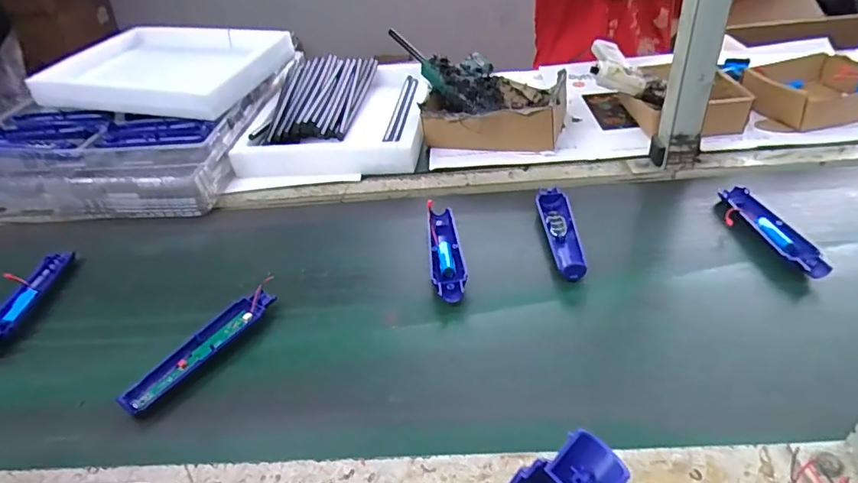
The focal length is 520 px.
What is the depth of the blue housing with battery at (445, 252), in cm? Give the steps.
Edges: (444, 209), (454, 304)
Physical size ≈ 11.5 cm
Apparent size = √((454 - 444)² + (304 - 209)²) = 96 px
Depth = focal length × physical size / apparent size = 520 × 11.5 / 96 = 62.3 cm
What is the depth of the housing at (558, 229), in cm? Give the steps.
Edges: (548, 188), (575, 281)
Physical size ≈ 11.8 cm
Apparent size = √((575 - 548)² + (281 - 188)²) = 97 px
Depth = focal length × physical size / apparent size = 520 × 11.8 / 97 = 63.3 cm
